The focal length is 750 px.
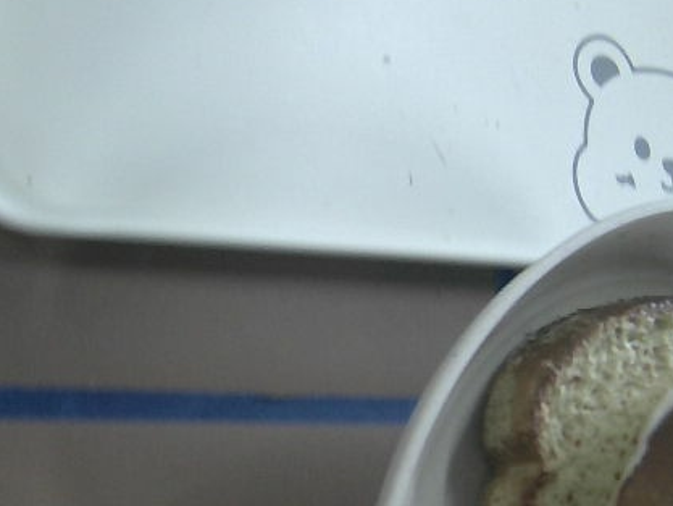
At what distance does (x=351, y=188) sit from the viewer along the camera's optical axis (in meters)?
0.274

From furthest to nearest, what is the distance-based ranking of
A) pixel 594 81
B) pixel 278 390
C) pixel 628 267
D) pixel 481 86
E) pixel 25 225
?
pixel 594 81, pixel 481 86, pixel 278 390, pixel 25 225, pixel 628 267

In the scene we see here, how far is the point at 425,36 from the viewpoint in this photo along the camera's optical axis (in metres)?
0.295

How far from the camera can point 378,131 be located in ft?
0.923

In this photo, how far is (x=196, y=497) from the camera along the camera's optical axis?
0.238 metres

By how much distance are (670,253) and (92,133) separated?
17.9cm

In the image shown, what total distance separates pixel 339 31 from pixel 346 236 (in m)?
0.078

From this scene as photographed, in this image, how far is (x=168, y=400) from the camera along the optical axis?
240 mm

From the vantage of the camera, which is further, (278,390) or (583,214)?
(583,214)

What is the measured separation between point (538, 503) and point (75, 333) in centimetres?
14.6

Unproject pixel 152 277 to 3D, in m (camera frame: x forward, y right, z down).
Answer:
(0.245, -0.061, 0.008)

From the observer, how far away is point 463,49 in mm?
300

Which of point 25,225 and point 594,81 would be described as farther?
point 594,81

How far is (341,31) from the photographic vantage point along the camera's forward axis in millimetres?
283

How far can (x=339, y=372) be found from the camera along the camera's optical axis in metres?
0.264

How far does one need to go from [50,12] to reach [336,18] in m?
0.102

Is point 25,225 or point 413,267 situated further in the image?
point 413,267

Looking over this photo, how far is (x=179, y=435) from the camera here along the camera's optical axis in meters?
0.239

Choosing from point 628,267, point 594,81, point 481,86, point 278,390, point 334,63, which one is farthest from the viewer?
point 594,81

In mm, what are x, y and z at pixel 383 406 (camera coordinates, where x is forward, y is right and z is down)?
(269, 17, 55)

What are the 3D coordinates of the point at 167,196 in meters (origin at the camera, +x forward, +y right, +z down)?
(0.249, -0.057, -0.019)

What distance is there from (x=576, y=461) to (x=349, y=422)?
0.354ft

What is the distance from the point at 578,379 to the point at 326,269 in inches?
4.50
